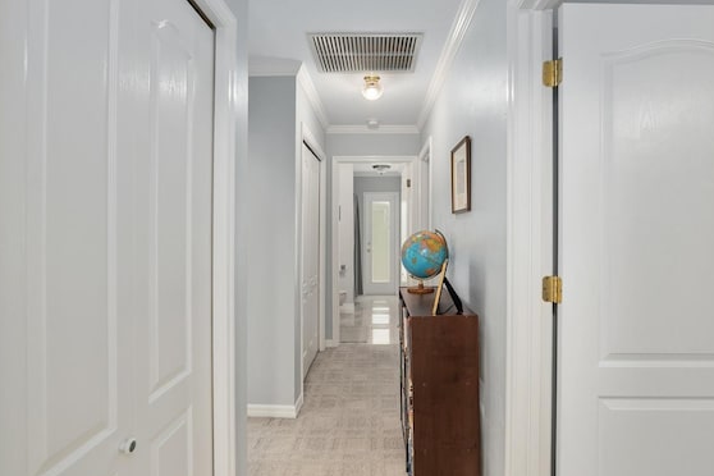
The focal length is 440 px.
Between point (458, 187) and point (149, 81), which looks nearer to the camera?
point (149, 81)

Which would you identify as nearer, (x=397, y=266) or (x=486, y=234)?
(x=486, y=234)

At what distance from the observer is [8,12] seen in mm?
703

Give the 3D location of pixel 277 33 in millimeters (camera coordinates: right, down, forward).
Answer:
(-468, -1202, 2579)

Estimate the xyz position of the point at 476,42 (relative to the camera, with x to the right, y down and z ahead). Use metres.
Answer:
(0.58, -0.95, 2.09)

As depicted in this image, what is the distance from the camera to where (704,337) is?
1327mm

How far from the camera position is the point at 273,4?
225 centimetres

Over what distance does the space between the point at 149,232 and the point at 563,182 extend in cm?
123

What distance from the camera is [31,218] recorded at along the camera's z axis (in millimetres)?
768

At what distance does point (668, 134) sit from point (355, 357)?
12.4 ft

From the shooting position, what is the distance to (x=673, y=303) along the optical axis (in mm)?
1334

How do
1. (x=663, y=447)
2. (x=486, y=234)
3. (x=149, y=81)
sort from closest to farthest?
(x=149, y=81), (x=663, y=447), (x=486, y=234)

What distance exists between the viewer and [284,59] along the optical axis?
9.75 ft

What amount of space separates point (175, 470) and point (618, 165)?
1642mm

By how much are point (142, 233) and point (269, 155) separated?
2126 mm

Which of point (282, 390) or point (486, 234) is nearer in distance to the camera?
point (486, 234)

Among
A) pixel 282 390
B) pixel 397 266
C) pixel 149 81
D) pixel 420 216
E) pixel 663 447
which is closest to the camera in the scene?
pixel 149 81

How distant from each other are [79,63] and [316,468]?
2.30 m

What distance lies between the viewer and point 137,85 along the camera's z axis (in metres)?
1.09

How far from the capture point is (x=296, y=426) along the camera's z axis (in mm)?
3024

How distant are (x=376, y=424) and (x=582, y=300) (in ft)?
6.71

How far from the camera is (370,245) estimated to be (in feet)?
29.1

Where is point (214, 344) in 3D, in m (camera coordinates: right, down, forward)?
(-0.50, 0.38, 1.58)
